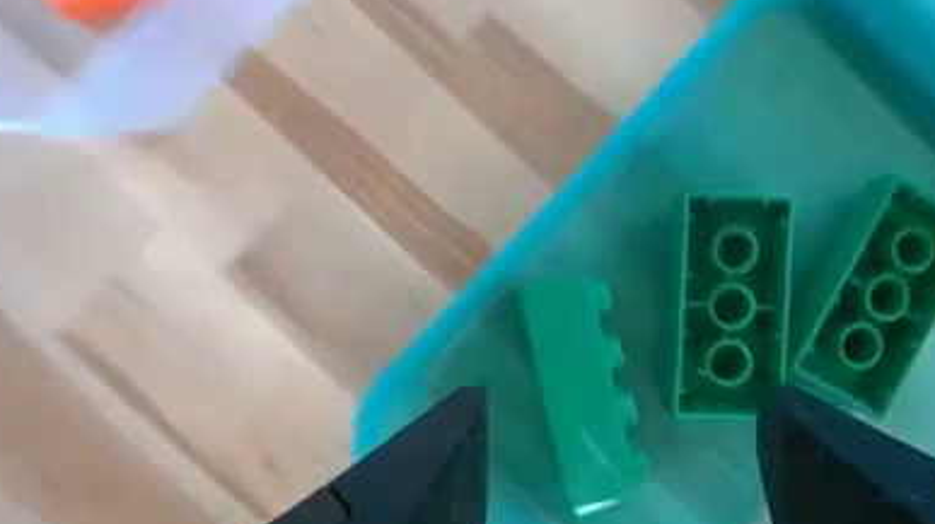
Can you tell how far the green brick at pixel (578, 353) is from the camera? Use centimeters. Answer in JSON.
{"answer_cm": 20.9}
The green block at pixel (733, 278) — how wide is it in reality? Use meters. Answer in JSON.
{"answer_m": 0.031}
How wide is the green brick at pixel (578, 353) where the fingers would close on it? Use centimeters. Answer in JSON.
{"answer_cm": 2.0}
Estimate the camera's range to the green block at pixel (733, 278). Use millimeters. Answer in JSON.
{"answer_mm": 225}
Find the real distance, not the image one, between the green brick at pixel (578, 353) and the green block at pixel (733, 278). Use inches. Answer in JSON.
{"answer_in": 2.0}
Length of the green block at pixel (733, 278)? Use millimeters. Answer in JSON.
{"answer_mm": 61}
